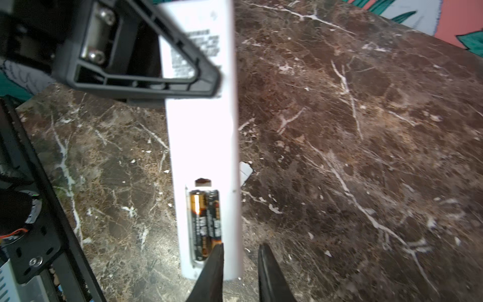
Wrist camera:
Q: How far forward along the approach axis does the batteries at pixel (x=205, y=222) sit relative to the gripper's fingertips?
A: 2.6 centimetres.
Q: By how much, and which way, is the batteries at pixel (x=205, y=222) off to the side of the gripper?
A: Left by 2.3 centimetres.
